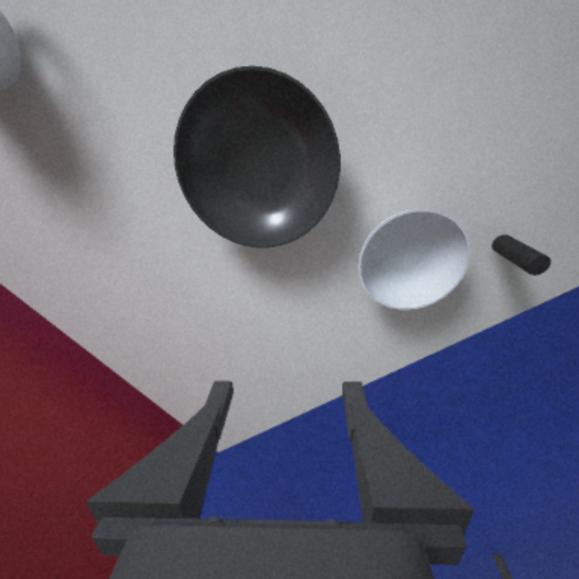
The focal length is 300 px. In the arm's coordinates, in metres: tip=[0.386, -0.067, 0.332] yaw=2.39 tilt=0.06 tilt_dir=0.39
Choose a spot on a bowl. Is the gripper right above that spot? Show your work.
Bowl: pixel (257, 157)
Where the gripper would land: (302, 229)
Error right in the image ≈ -0.053 m
Error up in the image ≈ 0.090 m
Image right, in the arm's axes = (cos(yaw), sin(yaw)) = (cos(2.39), sin(2.39)) = (-0.731, 0.683)
Image up, in the arm's axes = (-sin(yaw), cos(yaw)) = (-0.683, -0.731)
Move = error right × image right + error up × image up = -0.053 × (-0.731, 0.683) + 0.090 × (-0.683, -0.731) = (-0.023, -0.102) m
Target = tip + move = (0.386, -0.067) + (-0.023, -0.102) = (0.363, -0.169) m
Distance to move = √((-0.023)² + (-0.102)²) = 0.105 m
Lined up (within 0.02 m)? 0.105 ≥ 0.02, so no
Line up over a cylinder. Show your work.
Cylinder: pixel (520, 255)
Where the gripper would land: (302, 229)
Error right in the image ≈ 0.249 m
Error up in the image ≈ -0.016 m
Image right, in the arm's axes = (cos(yaw), sin(yaw)) = (cos(2.39), sin(2.39)) = (-0.731, 0.683)
Image up, in the arm's axes = (-sin(yaw), cos(yaw)) = (-0.683, -0.731)
Move = error right × image right + error up × image up = 0.249 × (-0.731, 0.683) + (-0.016) × (-0.683, -0.731) = (-0.171, 0.182) m
Target = tip + move = (0.386, -0.067) + (-0.171, 0.182) = (0.215, 0.115) m
Distance to move = √((-0.171)² + 0.182²) = 0.250 m
Lined up before moving (within 0.02 m)? 0.250 ≥ 0.02, so no
